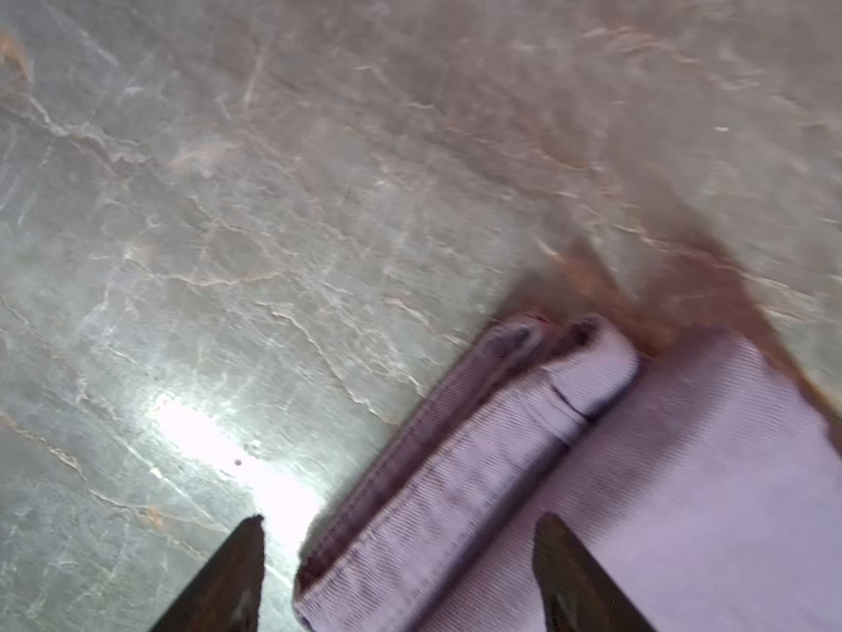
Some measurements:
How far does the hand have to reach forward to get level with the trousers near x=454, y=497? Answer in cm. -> 6.5
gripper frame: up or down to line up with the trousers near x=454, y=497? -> down
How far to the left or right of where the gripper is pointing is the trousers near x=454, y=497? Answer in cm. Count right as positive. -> 2.5
